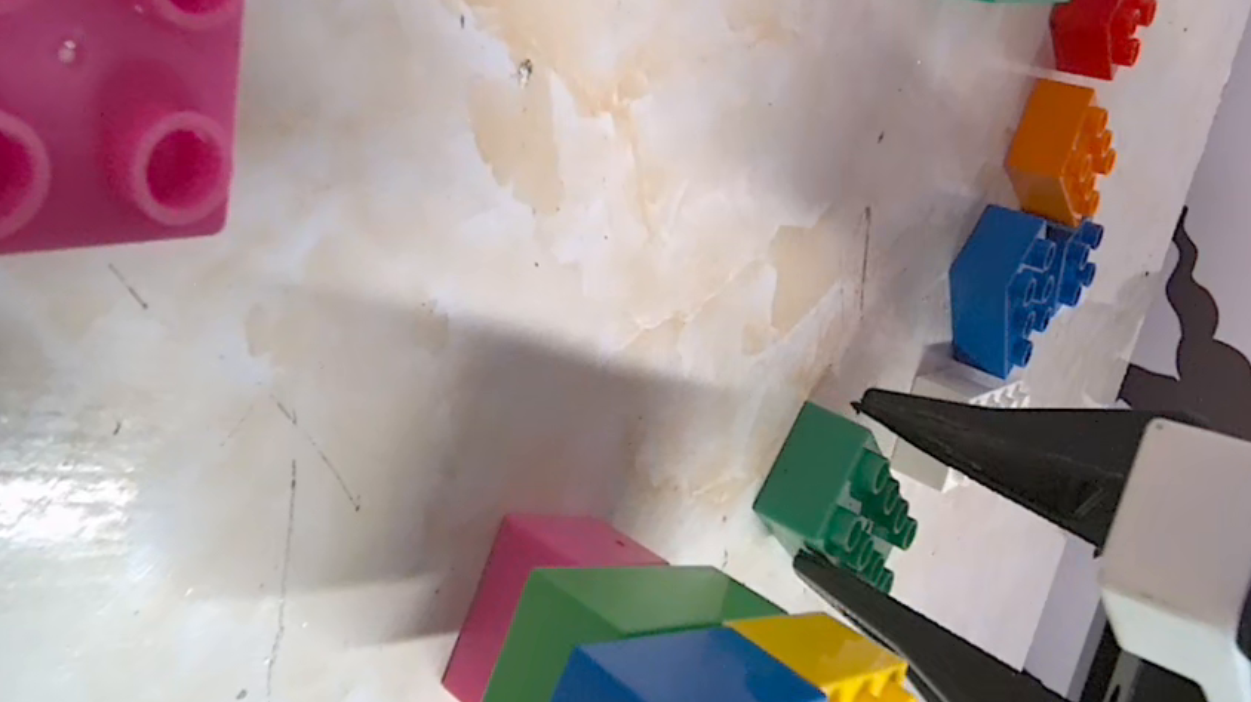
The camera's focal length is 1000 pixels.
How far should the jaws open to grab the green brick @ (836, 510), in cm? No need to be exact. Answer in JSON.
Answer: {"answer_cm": 3}
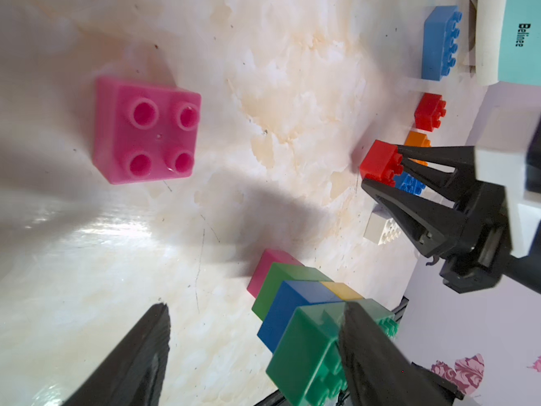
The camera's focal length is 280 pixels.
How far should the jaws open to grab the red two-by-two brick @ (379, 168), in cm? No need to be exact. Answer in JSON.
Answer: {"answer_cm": 4}
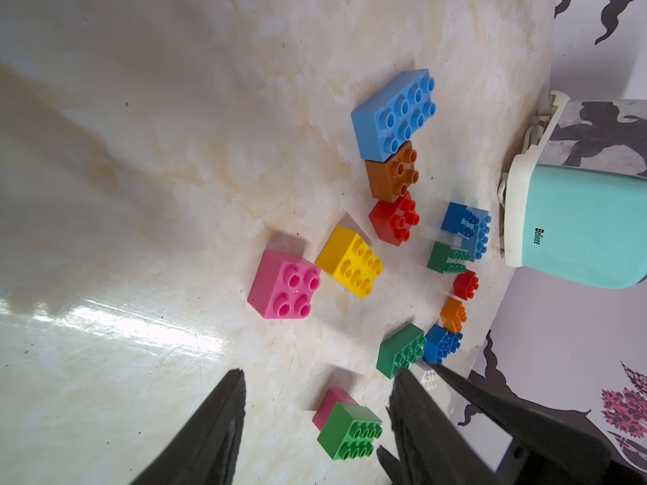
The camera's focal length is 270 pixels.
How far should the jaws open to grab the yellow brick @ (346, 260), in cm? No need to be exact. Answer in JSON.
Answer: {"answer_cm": 3}
